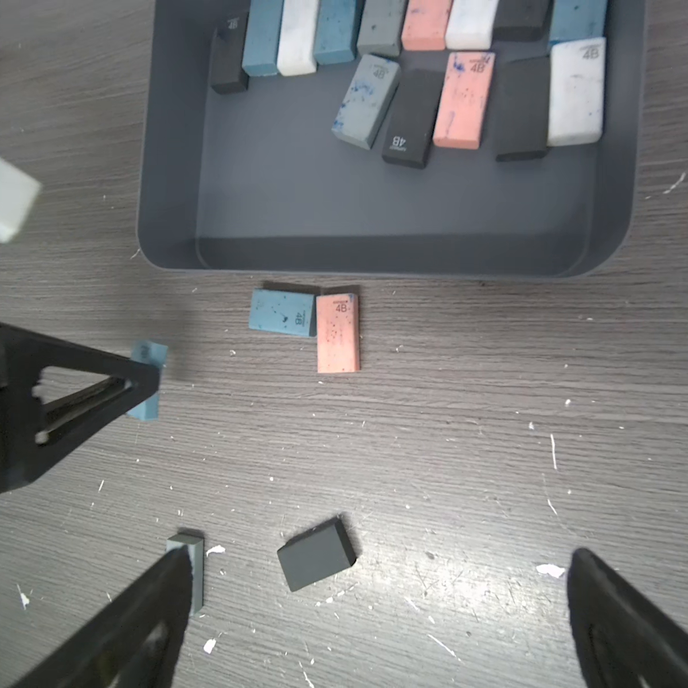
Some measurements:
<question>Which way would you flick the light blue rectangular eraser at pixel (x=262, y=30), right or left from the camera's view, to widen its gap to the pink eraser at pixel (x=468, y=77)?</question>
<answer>Left.</answer>
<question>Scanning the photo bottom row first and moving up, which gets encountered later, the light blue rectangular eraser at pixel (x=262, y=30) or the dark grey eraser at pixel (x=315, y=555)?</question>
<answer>The light blue rectangular eraser.</answer>
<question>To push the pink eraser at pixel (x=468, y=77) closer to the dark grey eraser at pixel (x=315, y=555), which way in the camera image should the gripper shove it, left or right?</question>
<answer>Left.</answer>
